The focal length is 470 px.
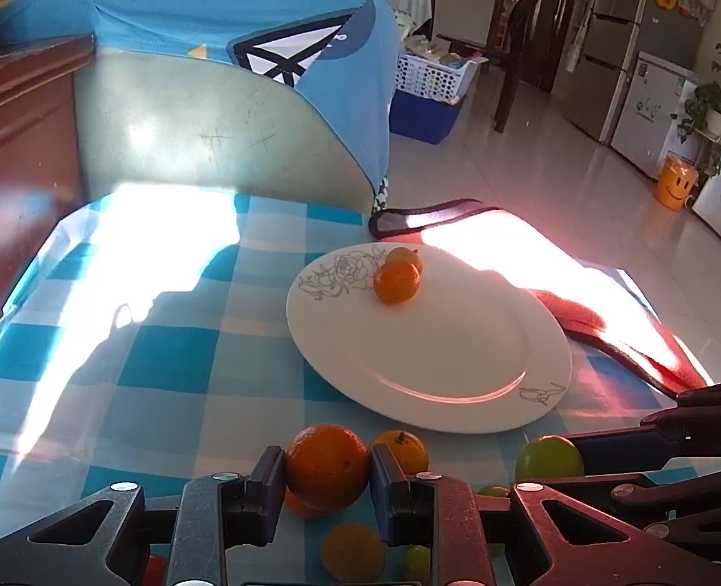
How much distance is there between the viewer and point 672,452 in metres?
0.144

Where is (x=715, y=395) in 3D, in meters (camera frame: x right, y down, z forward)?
(0.152, 0.038, 0.152)

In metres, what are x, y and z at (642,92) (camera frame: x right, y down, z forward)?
(1.732, -1.278, 2.297)

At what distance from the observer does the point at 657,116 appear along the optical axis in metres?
2.176

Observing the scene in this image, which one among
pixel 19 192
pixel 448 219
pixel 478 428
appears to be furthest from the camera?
pixel 448 219

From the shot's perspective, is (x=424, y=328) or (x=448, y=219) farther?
(x=448, y=219)

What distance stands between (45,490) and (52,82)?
332 mm

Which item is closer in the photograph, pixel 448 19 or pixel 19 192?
pixel 19 192

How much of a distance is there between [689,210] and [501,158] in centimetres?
121.3

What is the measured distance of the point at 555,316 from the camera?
36.3cm

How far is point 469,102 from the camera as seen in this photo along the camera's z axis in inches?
104.41

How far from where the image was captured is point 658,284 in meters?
1.315

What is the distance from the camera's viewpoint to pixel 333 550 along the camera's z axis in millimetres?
173

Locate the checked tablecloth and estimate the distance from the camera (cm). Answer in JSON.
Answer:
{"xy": [155, 362], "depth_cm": 26.3}

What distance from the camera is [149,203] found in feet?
1.379

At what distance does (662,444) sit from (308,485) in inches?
5.31

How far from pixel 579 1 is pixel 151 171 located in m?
4.049

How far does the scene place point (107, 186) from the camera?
1.432 ft
